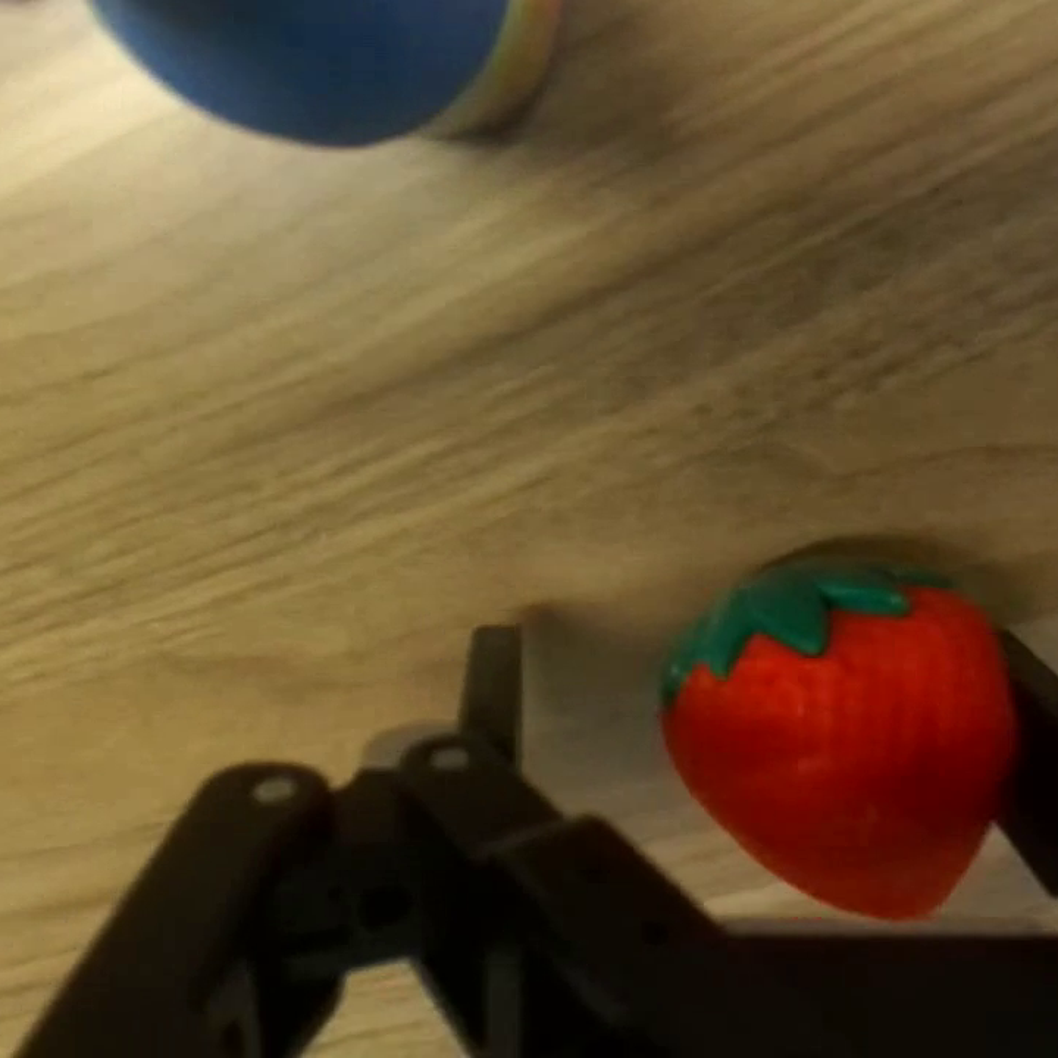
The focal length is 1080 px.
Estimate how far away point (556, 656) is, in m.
0.176
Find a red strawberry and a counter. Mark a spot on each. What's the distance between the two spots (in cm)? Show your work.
Red strawberry: at (842, 748), depth ≈ 12.9 cm
Counter: at (187, 485), depth ≈ 17.4 cm
Gap in the image plane ≈ 9.9 cm
Depth gap = 17.4 − 12.9 = 4.5 cm
Distance = √(gap in the image plane² + depth gap²) = √(9.9² + 4.5²) = 10.9 cm
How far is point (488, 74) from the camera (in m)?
0.102
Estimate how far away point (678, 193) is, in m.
0.147
